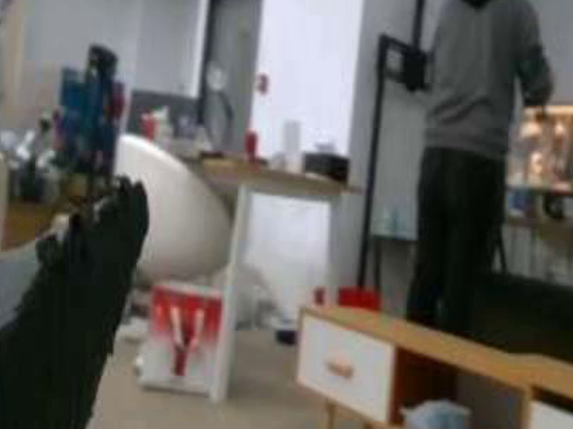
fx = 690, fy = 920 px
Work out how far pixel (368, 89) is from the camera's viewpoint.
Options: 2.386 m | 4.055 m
4.055 m
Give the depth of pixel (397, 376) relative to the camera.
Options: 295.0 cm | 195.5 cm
195.5 cm
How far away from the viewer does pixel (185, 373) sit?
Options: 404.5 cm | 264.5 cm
264.5 cm
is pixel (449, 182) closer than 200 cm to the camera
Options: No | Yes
No
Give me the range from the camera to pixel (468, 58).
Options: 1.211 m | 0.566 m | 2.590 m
2.590 m
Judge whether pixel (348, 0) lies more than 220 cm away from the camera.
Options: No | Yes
Yes
